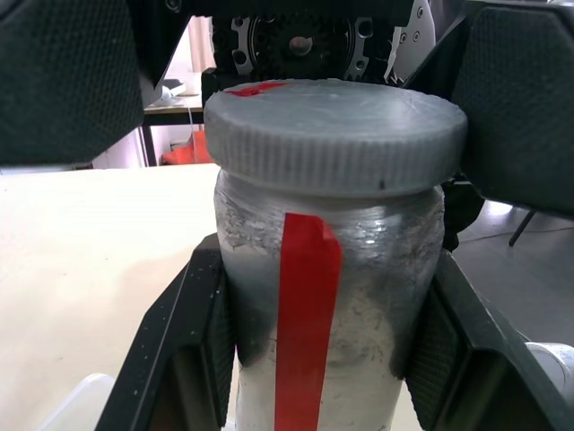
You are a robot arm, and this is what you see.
Input: what depth is the spot at 300,409 at
[A] 138 mm [B] 74 mm
Output: B
Input: Tell me the distance from the camera to the spot at 424,319.
[A] 267 mm [B] 139 mm [C] 72 mm [D] 516 mm
Output: C
Input: What's the distance between the spot at 139,350 and the spot at 315,371?
[A] 71 mm [B] 33 mm
Output: B
Input: Determine the distance from the spot at 424,319 to the spot at 482,18.
[A] 41 mm [B] 81 mm [C] 114 mm [D] 58 mm
Output: D
Input: Range to the spot at 139,350?
[A] 88 mm [B] 39 mm [C] 59 mm
Output: C
Input: Kindly provide the distance between the spot at 418,382 and the spot at 300,409.
[A] 55 mm [B] 5 mm [C] 25 mm [D] 12 mm
Output: C
Input: Checking: how far is the spot at 418,382 from my camera right now?
[A] 115 mm [B] 74 mm
Output: B
